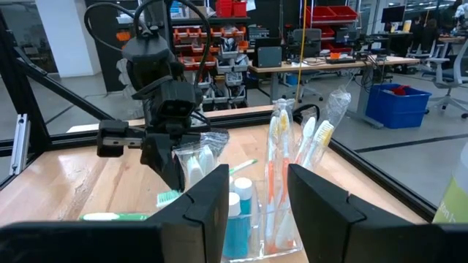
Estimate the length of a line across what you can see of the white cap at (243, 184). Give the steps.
Physical size ≈ 2.9 cm
Endpoints: (243, 177), (243, 199)
Size in pixels = 199 − 177 = 22 px
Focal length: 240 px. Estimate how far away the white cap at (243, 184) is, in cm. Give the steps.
Depth = focal length × physical size ÷ size in pixels = 240 × 2.9 ÷ 22 = 31.6 cm
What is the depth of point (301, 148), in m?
0.327
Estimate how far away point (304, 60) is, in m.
2.698
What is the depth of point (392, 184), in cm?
42.3
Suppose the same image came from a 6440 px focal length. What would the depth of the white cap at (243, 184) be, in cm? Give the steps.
Depth = focal length × physical size ÷ size in pixels = 6440 × 2.9 ÷ 22 = 848.9 cm
